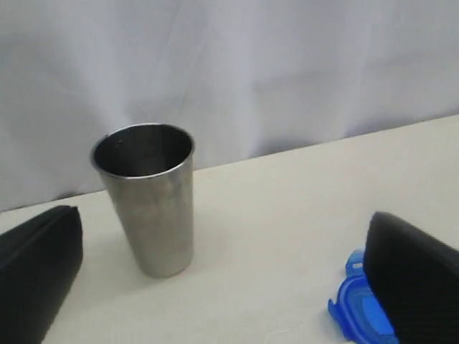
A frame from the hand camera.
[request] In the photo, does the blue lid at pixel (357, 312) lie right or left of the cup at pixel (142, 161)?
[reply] right
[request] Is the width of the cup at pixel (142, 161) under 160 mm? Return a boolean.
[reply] true
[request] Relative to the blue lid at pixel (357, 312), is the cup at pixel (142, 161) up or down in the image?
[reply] up
